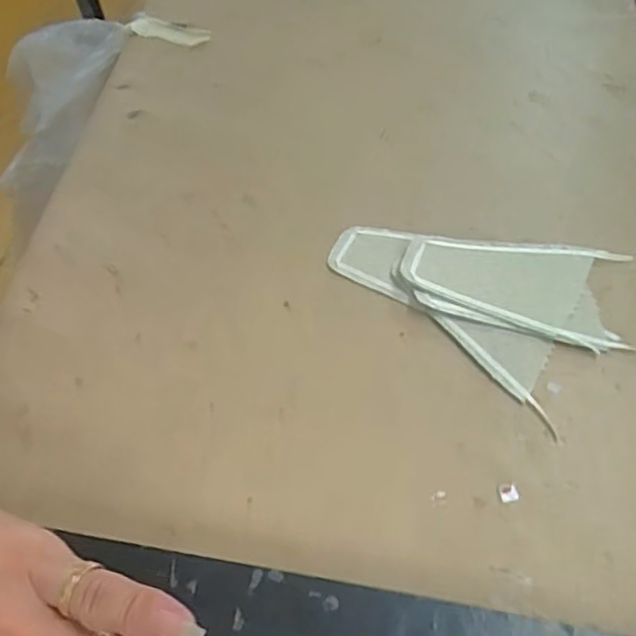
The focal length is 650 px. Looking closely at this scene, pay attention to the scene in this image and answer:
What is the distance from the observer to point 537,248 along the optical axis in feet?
1.068

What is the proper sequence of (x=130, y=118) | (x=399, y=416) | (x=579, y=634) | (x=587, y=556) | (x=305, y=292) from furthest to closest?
(x=130, y=118), (x=305, y=292), (x=399, y=416), (x=587, y=556), (x=579, y=634)

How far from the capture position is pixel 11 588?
0.604ft

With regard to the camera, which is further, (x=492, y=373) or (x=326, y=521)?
(x=492, y=373)

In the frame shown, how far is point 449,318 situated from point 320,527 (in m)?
0.114

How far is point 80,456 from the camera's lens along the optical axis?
28.1 centimetres

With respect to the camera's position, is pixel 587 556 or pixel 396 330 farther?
pixel 396 330

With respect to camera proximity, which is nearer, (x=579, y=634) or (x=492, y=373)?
(x=579, y=634)

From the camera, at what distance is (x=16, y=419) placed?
0.294m

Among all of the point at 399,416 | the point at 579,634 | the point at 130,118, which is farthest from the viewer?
the point at 130,118

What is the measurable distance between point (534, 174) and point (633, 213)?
55 millimetres

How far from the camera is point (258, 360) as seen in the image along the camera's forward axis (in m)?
0.309

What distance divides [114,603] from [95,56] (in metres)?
0.373

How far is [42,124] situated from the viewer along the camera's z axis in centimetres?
46.5

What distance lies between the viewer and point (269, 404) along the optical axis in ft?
0.969

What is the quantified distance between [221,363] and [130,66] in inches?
9.28

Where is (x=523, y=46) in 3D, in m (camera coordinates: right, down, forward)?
(0.128, -0.170, 0.405)

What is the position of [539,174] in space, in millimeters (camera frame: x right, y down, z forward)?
(120, -78, 351)

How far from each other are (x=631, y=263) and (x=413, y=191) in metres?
0.116

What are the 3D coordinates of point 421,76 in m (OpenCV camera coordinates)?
(0.064, -0.150, 0.406)

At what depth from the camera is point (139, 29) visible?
1.466ft

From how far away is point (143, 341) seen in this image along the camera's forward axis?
1.025 feet
